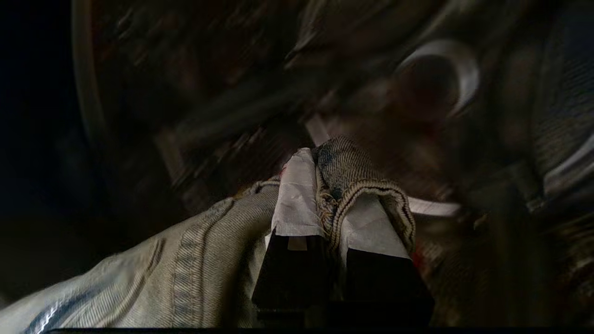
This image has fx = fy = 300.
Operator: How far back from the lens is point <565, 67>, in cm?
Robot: 39.6 centimetres
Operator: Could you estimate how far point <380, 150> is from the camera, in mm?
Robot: 558 millimetres
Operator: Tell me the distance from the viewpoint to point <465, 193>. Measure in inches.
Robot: 19.9 inches
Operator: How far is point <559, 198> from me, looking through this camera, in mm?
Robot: 425 millimetres
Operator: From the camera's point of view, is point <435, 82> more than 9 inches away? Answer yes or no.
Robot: yes
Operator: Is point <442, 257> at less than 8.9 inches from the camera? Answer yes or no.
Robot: no
